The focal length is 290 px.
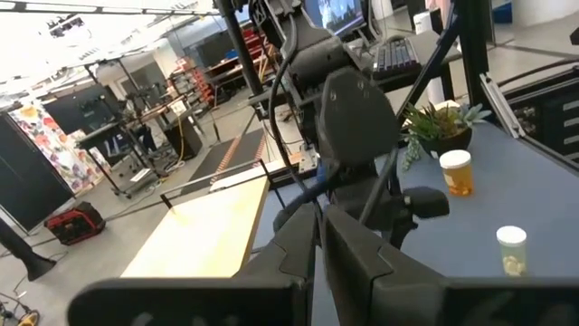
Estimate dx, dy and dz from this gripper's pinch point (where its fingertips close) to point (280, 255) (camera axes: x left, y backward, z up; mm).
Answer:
(13, 43, -1)

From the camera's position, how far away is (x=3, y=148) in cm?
364.5

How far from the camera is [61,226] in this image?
323.5 centimetres

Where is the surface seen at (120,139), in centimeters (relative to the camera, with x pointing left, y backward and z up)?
(229.0, -389.0, 34.7)

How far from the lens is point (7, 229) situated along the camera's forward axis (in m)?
2.806

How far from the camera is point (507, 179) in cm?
47.1

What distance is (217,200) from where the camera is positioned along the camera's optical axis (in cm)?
48.8

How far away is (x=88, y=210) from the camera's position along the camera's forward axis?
3229 mm

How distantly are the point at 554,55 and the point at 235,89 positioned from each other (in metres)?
3.785

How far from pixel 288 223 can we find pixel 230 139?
4.050 m

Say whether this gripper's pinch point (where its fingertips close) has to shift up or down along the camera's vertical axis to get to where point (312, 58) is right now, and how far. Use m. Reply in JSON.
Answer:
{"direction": "up", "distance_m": 0.134}

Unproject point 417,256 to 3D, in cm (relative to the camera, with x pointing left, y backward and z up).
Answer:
(-17.7, -41.2, -12.8)

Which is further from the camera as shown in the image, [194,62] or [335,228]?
[194,62]

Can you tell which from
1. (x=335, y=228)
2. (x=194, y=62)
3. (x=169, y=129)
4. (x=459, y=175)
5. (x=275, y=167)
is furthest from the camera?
(x=194, y=62)

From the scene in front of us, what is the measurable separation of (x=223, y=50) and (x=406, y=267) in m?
4.652

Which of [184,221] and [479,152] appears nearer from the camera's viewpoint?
[184,221]

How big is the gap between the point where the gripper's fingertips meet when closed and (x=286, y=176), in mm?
661

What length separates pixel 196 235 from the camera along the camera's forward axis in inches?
16.21

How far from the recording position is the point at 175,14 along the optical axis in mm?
4174

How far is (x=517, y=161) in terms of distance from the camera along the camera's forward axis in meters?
0.499

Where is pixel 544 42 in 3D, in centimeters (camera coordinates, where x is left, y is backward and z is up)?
(-239.2, -275.2, 117.4)

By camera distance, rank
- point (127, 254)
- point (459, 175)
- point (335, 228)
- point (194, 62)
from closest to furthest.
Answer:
point (335, 228), point (459, 175), point (127, 254), point (194, 62)

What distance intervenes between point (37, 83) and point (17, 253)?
2.514 metres

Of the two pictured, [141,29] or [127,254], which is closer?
[127,254]

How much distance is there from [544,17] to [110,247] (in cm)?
513.2

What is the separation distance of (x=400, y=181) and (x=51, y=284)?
3297mm

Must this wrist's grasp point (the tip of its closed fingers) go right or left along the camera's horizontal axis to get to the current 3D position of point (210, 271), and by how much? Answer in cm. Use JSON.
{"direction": "left", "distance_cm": 10.3}
